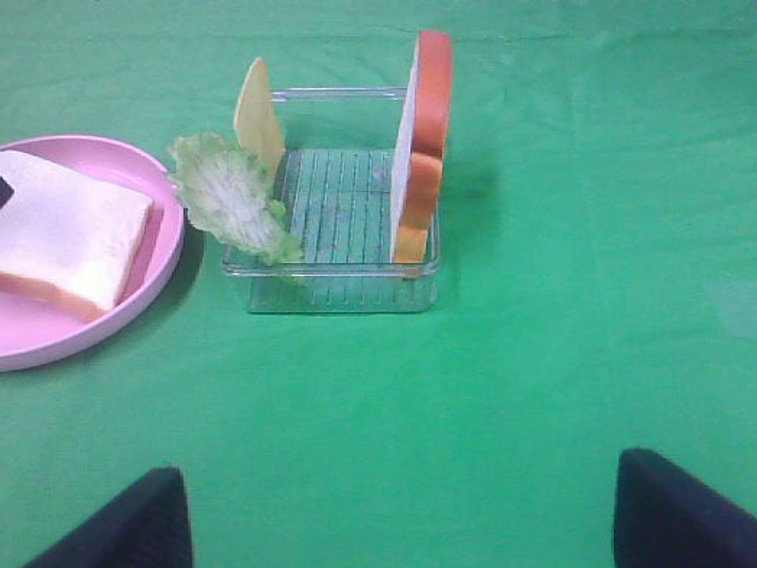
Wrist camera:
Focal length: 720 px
> From the camera's perspective, should a hand pushing the lettuce sideways toward the gripper start on its left or right side? Return JSON.
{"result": "left"}
> Measuring sideways from the lettuce, which edge of the frame, right or left, could a ruler reach only in the longest distance? Return JSON.
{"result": "right"}
